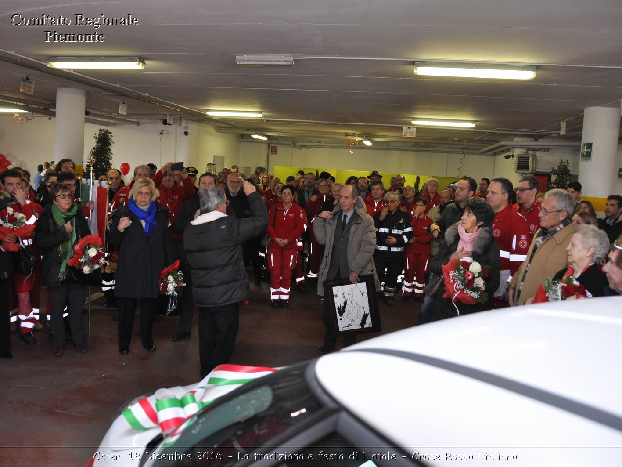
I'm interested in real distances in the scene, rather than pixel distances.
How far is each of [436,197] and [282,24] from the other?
17.2ft

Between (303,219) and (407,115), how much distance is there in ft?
19.1

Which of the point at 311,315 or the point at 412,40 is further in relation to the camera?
the point at 311,315

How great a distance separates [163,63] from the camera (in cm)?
811

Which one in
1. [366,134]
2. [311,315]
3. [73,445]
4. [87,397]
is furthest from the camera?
[366,134]

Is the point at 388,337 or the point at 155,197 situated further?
the point at 155,197

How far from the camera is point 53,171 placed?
288 inches

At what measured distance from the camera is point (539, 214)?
4.21 m

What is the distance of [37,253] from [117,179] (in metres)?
2.56

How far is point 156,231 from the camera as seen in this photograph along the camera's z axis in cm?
508

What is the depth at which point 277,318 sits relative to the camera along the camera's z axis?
22.6 ft

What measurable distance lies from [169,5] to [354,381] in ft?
16.1

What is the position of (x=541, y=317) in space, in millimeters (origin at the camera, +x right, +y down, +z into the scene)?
(738, 269, 1607)

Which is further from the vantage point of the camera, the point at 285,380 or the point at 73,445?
the point at 73,445

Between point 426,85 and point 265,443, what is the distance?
786 centimetres

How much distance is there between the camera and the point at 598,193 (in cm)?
953

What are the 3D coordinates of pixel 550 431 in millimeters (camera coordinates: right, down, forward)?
(514, 425, 1074)

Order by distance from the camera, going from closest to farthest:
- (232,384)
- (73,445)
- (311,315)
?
(232,384) → (73,445) → (311,315)

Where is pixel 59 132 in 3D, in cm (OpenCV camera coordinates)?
(-583, -234, 1146)

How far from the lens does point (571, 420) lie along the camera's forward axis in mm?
1090

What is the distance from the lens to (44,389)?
421cm

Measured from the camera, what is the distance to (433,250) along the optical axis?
849 cm

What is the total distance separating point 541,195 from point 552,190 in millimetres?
6232
